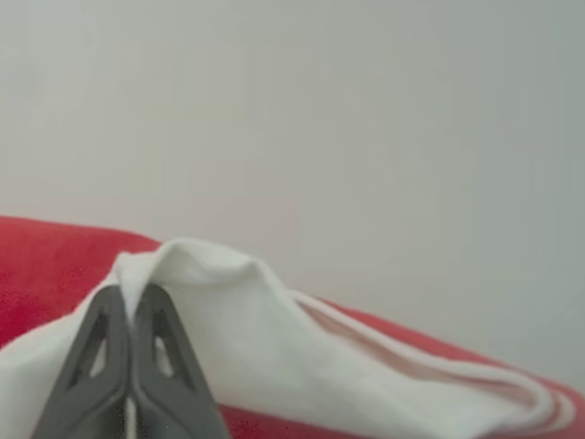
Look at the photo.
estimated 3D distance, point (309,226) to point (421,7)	11.7 cm
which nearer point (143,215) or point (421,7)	Point (421,7)
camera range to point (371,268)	31.9 cm
